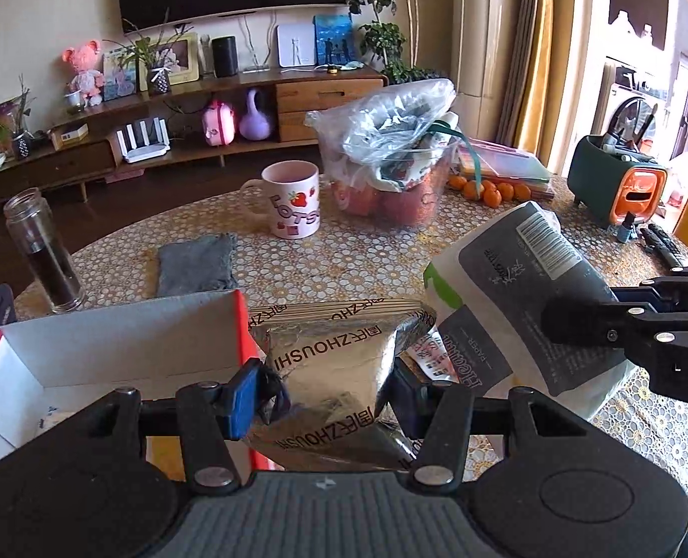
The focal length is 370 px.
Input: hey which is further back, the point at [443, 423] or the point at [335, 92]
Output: The point at [335, 92].
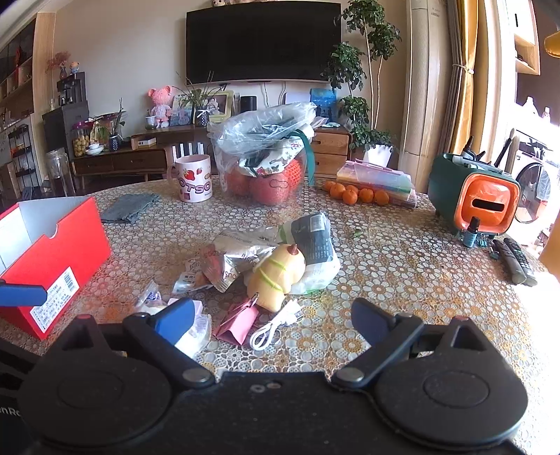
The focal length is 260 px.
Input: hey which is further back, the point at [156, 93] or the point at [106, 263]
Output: The point at [156, 93].
